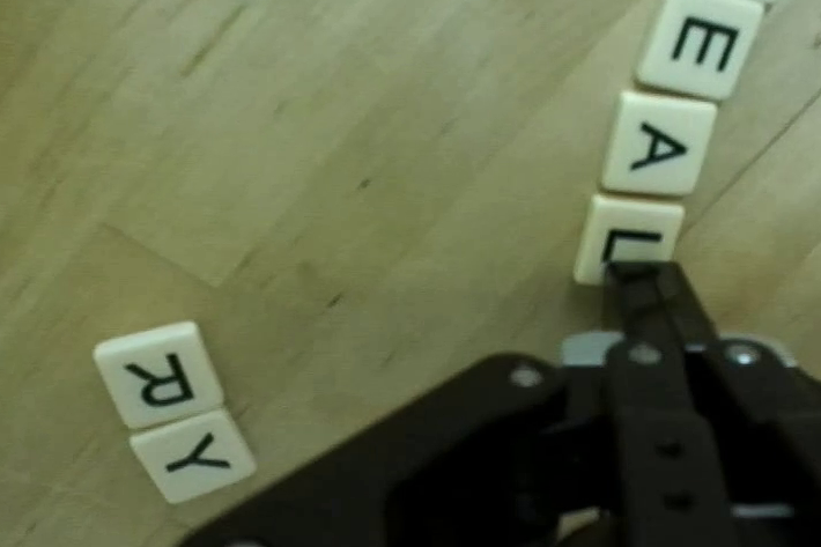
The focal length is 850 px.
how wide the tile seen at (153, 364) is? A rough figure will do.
roughly 2 cm
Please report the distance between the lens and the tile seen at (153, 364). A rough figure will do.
Roughly 16 cm.
